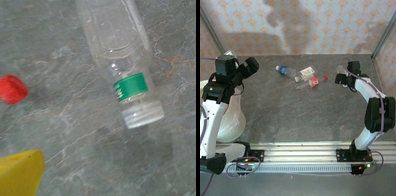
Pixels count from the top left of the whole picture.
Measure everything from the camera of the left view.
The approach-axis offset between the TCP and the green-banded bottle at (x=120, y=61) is 8.2 cm.
